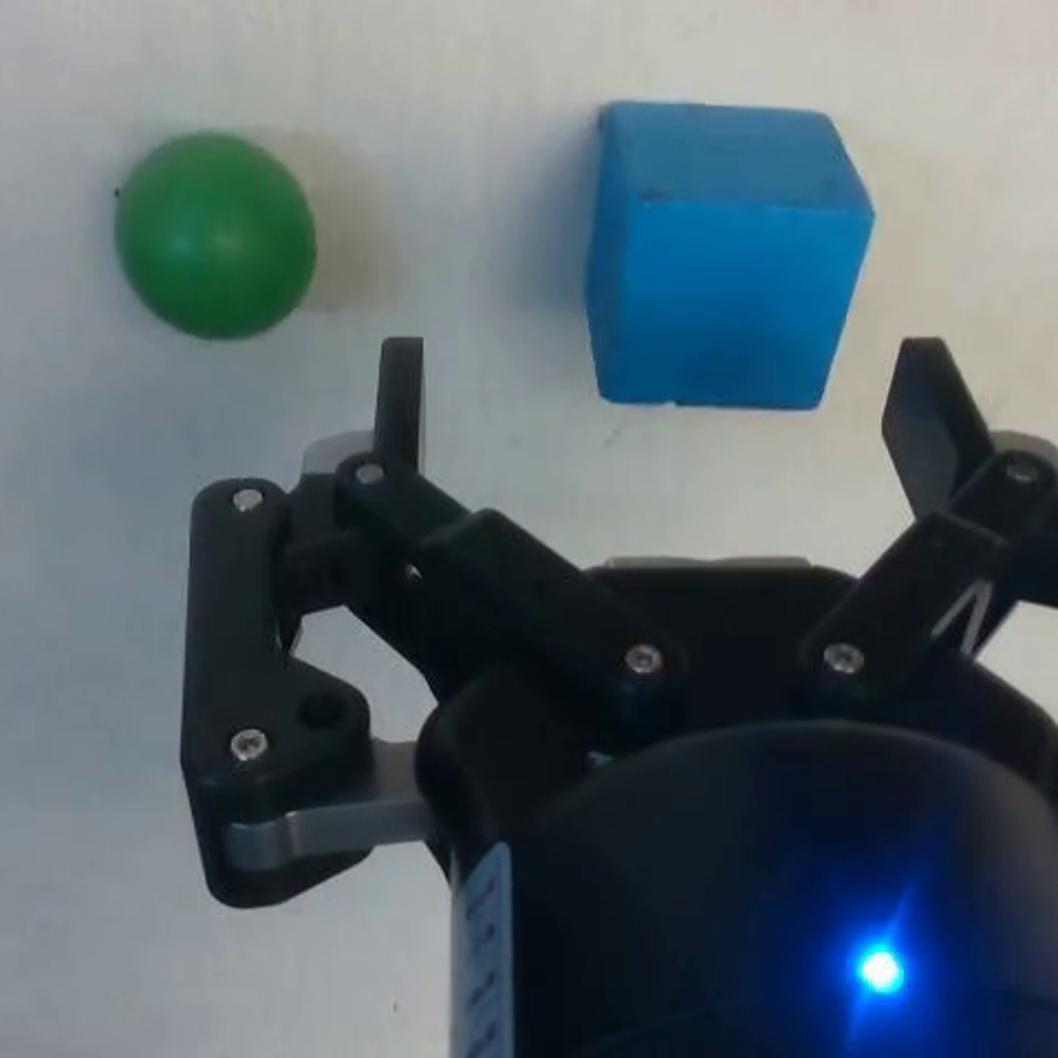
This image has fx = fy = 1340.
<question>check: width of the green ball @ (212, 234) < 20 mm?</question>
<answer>Nope.</answer>
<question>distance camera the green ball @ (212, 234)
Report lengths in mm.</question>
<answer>280 mm.</answer>
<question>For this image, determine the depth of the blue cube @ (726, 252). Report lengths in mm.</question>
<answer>270 mm.</answer>
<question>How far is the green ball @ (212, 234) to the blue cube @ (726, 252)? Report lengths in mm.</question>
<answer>106 mm.</answer>
